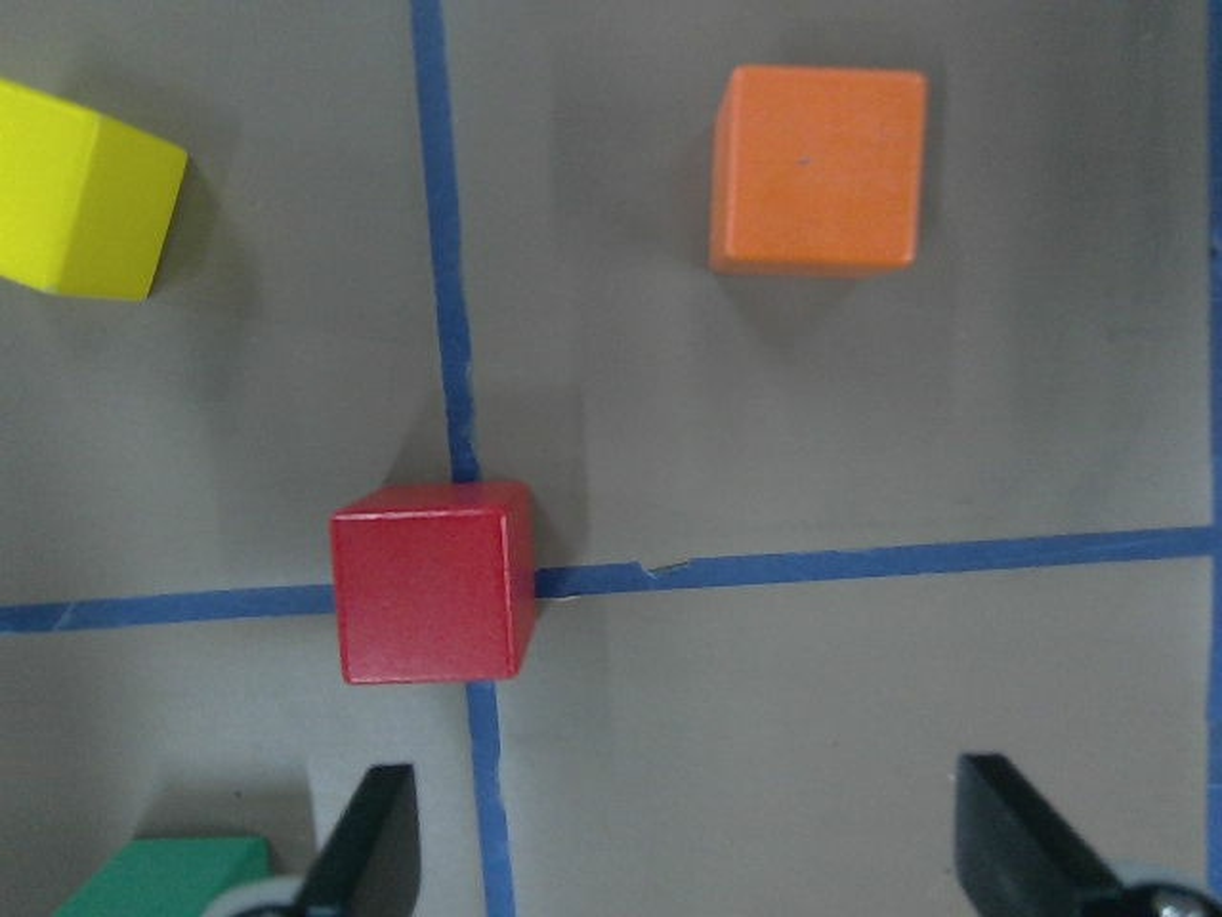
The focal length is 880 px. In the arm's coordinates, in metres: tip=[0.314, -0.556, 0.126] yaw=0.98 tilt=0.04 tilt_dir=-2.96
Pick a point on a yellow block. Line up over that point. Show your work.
Yellow block: at (90, 182)
Going straight down, the gripper lands at: (664, 611)
Gap right in the image ≈ -0.150 m
Gap up in the image ≈ 0.129 m
Image right, in the arm's axes = (cos(yaw), sin(yaw)) = (cos(0.98), sin(0.98)) = (0.557, 0.830)
Image up, in the arm's axes = (-sin(yaw), cos(yaw)) = (-0.830, 0.557)
Move = gap right * image right + gap up * image up = -0.150 * (0.557, 0.830) + 0.129 * (-0.830, 0.557) = (-0.191, -0.053) m
New position = tip + move = (0.314, -0.556) + (-0.191, -0.053) = (0.123, -0.609) m
Length of the move = sqrt((-0.191)^2 + (-0.053)^2) = 0.198 m
Lined up to begin with (within 0.02 m)? 0.198 >= 0.02, so no
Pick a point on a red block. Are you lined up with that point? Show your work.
Red block: at (434, 558)
Going straight down, the gripper lands at: (664, 611)
Gap right in the image ≈ -0.062 m
Gap up in the image ≈ 0.028 m
Image right, in the arm's axes = (cos(yaw), sin(yaw)) = (cos(0.98), sin(0.98)) = (0.557, 0.830)
Image up, in the arm's axes = (-sin(yaw), cos(yaw)) = (-0.830, 0.557)
Move = gap right * image right + gap up * image up = -0.062 * (0.557, 0.830) + 0.028 * (-0.830, 0.557) = (-0.058, -0.036) m
New position = tip + move = (0.314, -0.556) + (-0.058, -0.036) = (0.256, -0.592) m
Length of the move = sqrt((-0.058)^2 + (-0.036)^2) = 0.068 m
Lined up (within 0.02 m)? 0.068 >= 0.02, so no
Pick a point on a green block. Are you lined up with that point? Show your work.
Green block: at (167, 877)
Going straight down, the gripper lands at: (664, 611)
Gap right in the image ≈ -0.158 m
Gap up in the image ≈ -0.079 m
Image right, in the arm's axes = (cos(yaw), sin(yaw)) = (cos(0.98), sin(0.98)) = (0.557, 0.830)
Image up, in the arm's axes = (-sin(yaw), cos(yaw)) = (-0.830, 0.557)
Move = gap right * image right + gap up * image up = -0.158 * (0.557, 0.830) + (-0.079) * (-0.830, 0.557) = (-0.022, -0.175) m
New position = tip + move = (0.314, -0.556) + (-0.022, -0.175) = (0.292, -0.731) m
Length of the move = sqrt((-0.022)^2 + (-0.175)^2) = 0.176 m
Lined up (within 0.02 m)? 0.176 >= 0.02, so no
